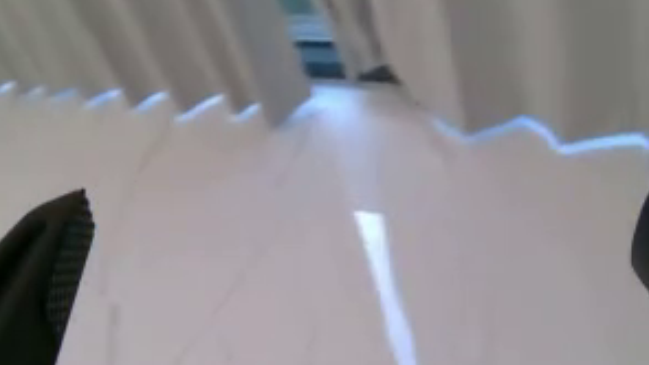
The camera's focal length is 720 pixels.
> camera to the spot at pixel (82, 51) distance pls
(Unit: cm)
I'd say 209.0 cm.
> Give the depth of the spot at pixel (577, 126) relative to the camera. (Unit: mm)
The camera is 1450 mm from the spot at pixel (577, 126).
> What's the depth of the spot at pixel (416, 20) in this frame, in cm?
Approximately 149.2 cm.
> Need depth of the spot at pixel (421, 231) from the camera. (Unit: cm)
It's roughly 142.1 cm from the lens.
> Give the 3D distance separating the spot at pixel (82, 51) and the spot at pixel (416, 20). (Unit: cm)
107.7 cm
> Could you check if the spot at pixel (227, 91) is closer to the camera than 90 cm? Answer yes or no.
No.
